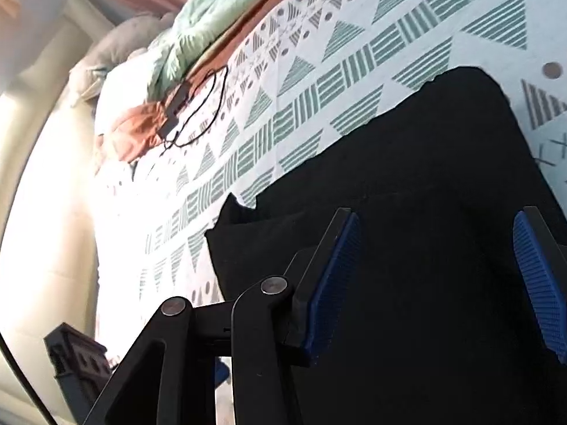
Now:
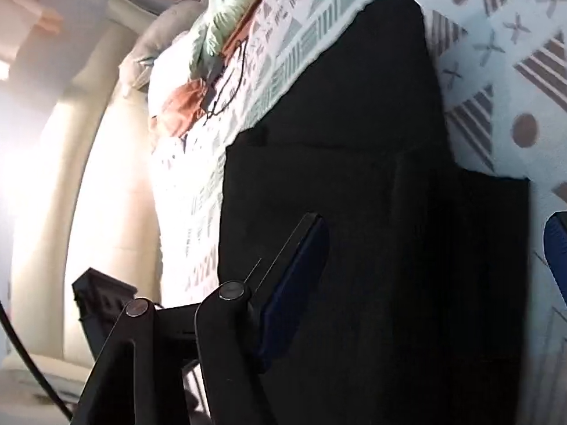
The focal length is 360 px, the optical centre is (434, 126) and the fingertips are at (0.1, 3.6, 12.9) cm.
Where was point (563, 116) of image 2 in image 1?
out of view
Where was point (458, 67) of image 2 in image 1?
out of view
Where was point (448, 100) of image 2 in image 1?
[563, 169]
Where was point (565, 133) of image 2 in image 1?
out of view
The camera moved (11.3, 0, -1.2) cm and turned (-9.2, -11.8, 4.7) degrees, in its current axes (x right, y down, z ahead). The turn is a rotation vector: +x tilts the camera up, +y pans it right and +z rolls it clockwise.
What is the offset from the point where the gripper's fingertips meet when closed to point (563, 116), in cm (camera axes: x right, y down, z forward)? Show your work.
Same point in image 1: out of view, so can't triangulate
Depth by eye ≈ 14.4 cm
Right of the camera ≈ 5.4 cm
Down from the camera ≈ -0.4 cm
Offset = (right, down, depth) - fingertips = (5.4, -0.4, 14.4) - (0.1, 3.6, 12.9) = (5.3, -4.0, 1.5) cm
Between the fingers? no
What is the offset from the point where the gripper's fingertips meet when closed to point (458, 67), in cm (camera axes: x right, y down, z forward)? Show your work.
Same point in image 1: out of view, so can't triangulate
Depth by eye ≈ 20.6 cm
Right of the camera = (x - centre x) * depth / focal length = (458 - 434) * 20.6 / 360 = 1.4 cm
Down from the camera = (y - centre y) * depth / focal length = (67 - 126) * 20.6 / 360 = -3.4 cm
Offset = (right, down, depth) - fingertips = (1.4, -3.4, 20.6) - (0.1, 3.6, 12.9) = (1.3, -7.0, 7.7) cm
Between the fingers? no
